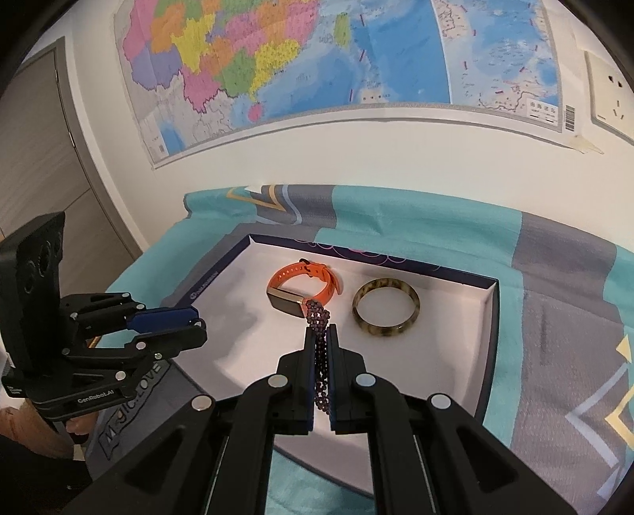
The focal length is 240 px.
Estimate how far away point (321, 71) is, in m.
0.22
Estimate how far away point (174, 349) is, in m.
0.14
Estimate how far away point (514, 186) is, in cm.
19.9
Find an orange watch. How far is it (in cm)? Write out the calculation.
Location: (285, 301)
Opposite edges: (272, 306), (330, 269)
Apparent size = √((330 - 272)² + (306 - 269)²) = 69 px
Actual size ≈ 6.8 cm
Distance from the camera = focal length × actual size / apparent size = 240 × 6.8 / 69 = 23.7 cm
